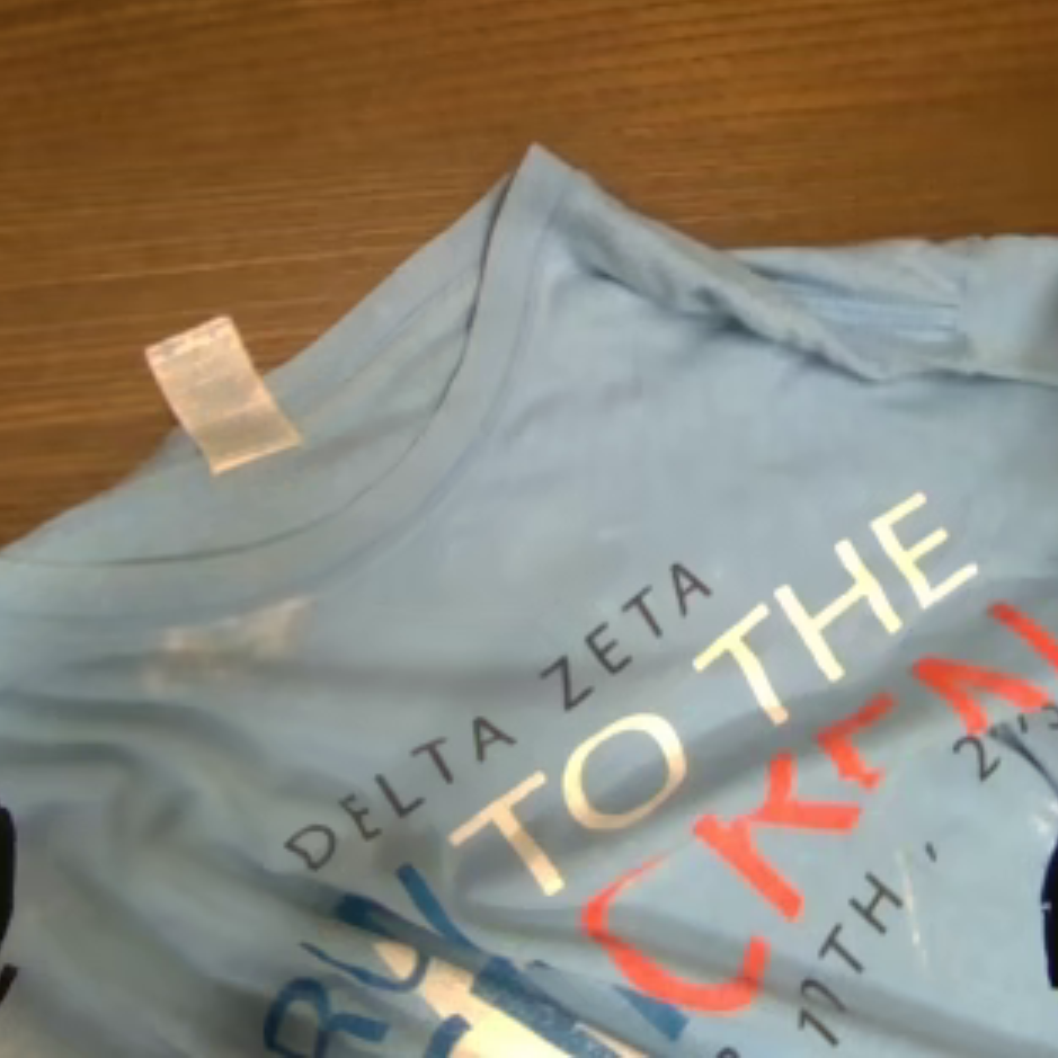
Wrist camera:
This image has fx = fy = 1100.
What width must the gripper clear to close on the small white rectangular label?
[A] 0.053 m
[B] 0.025 m
-> B
What is the longest measurement of the small white rectangular label?
[A] 0.044 m
[B] 0.094 m
[C] 0.201 m
[D] 0.427 m
-> A
What depth would a depth sensor at the camera report for the fabric?
[A] 0.319 m
[B] 0.477 m
-> A
Compute the norm of the vector from the small white rectangular label located at (201, 363) to the fabric located at (545, 725).
[A] 0.290 m
[B] 0.147 m
-> B
